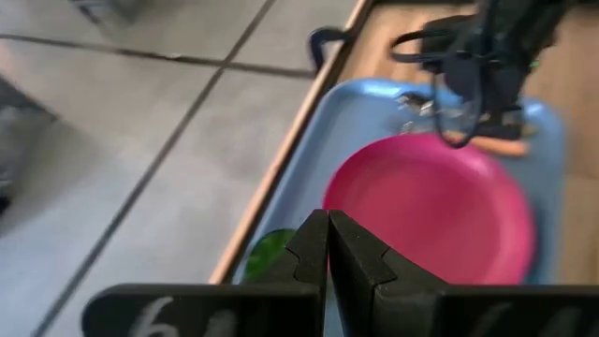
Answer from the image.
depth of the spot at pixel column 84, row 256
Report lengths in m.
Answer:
Roughly 1.636 m.
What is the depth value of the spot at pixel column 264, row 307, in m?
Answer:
The spot at pixel column 264, row 307 sits about 0.035 m away.
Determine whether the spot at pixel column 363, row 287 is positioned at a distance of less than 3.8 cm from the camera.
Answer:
No.
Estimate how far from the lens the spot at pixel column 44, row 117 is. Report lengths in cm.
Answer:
It's roughly 242.4 cm from the lens.
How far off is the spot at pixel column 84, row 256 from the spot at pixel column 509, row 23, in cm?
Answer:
Straight line: 202.9 cm.
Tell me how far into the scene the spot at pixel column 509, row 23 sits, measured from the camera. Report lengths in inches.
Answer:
8.3 in.
